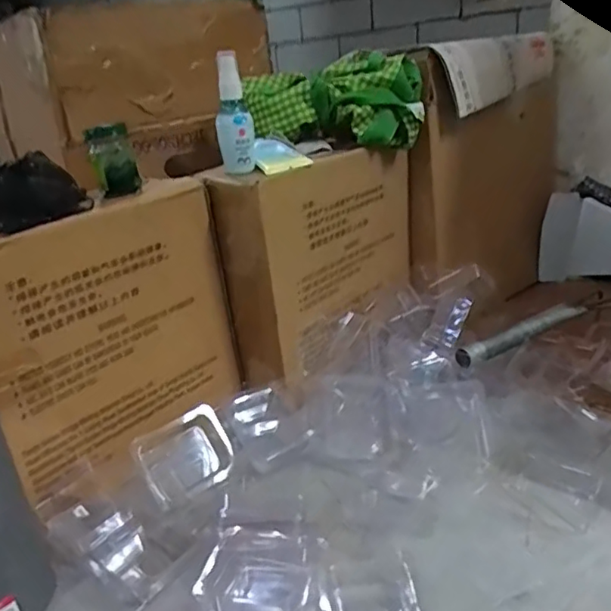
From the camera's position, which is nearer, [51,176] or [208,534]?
[208,534]

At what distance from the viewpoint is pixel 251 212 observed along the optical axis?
0.608 m

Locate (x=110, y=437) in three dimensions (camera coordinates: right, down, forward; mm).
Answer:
(-194, 131, 587)

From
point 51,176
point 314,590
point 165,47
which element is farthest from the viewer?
point 165,47

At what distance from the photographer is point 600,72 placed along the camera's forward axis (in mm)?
898

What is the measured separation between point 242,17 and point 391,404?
56.1cm

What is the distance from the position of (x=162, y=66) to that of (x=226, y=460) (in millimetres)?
506

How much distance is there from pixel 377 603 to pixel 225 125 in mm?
468

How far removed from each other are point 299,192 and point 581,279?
60.6cm

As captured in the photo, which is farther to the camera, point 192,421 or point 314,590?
point 192,421

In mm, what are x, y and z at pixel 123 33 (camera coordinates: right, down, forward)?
(-234, -350, 759)

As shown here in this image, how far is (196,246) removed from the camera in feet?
2.034

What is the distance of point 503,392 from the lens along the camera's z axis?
68.4 cm

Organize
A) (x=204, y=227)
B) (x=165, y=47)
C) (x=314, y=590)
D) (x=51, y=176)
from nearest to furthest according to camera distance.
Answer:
(x=314, y=590) < (x=51, y=176) < (x=204, y=227) < (x=165, y=47)

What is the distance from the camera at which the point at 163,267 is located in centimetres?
59.7

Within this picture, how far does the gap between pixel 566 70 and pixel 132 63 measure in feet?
2.200

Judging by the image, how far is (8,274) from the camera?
0.474 m

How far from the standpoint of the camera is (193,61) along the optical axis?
80.3cm

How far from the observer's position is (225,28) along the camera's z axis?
79.9 centimetres

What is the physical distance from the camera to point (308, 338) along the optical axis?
69.4 centimetres

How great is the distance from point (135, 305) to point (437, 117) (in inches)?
17.55

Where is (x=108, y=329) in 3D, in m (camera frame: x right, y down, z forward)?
(-0.188, 0.023, 0.562)

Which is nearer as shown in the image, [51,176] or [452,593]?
[452,593]
